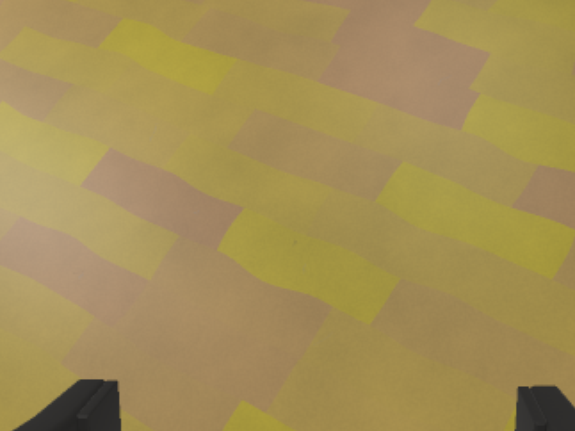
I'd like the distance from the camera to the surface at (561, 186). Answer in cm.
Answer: 20.7 centimetres
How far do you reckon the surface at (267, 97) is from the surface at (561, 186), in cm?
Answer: 10.4 centimetres
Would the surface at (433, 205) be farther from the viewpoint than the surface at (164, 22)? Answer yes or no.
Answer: no
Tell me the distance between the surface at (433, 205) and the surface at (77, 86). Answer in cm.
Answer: 14.4 centimetres
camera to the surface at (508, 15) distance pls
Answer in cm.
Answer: 24.5 centimetres
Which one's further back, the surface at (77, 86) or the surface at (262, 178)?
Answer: the surface at (77, 86)
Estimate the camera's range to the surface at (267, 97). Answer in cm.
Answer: 25.5 centimetres
